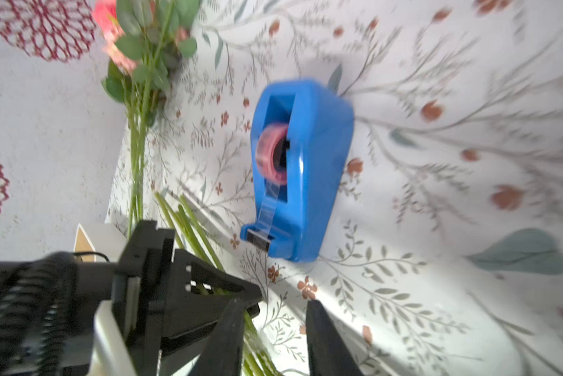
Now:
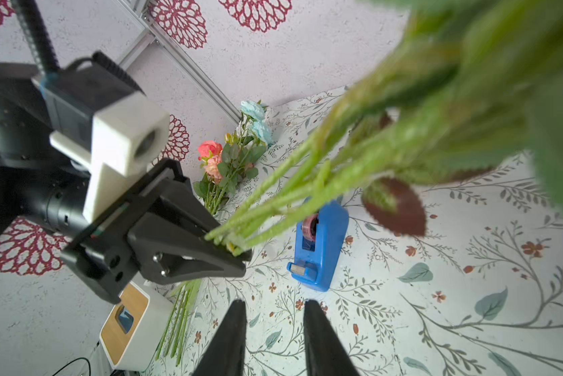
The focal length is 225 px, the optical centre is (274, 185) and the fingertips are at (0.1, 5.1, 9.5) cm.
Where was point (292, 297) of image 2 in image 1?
[262, 260]
